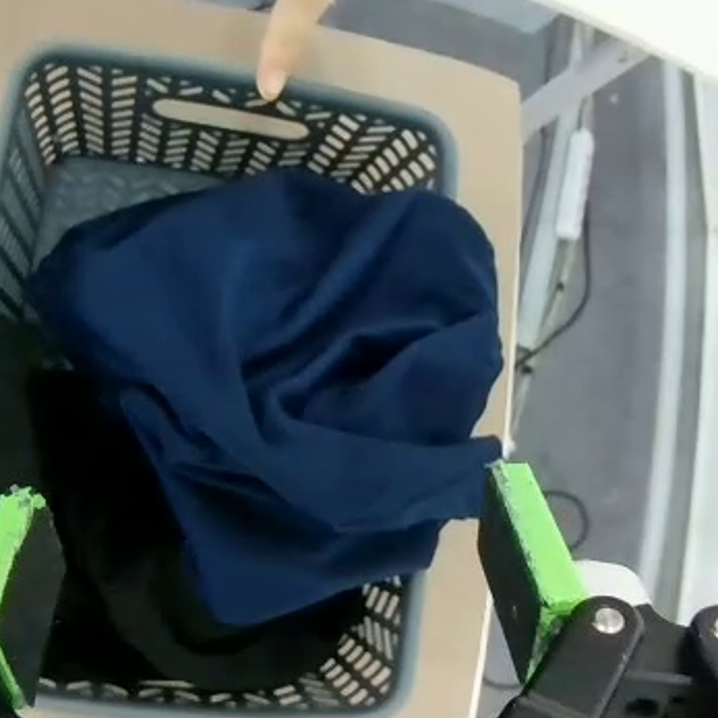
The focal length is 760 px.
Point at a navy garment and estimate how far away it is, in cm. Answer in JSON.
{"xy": [290, 330], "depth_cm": 28.2}
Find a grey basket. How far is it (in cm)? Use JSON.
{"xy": [87, 147], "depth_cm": 43.7}
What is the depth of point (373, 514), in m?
0.26
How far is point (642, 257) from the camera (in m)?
1.62
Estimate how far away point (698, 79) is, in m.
1.68
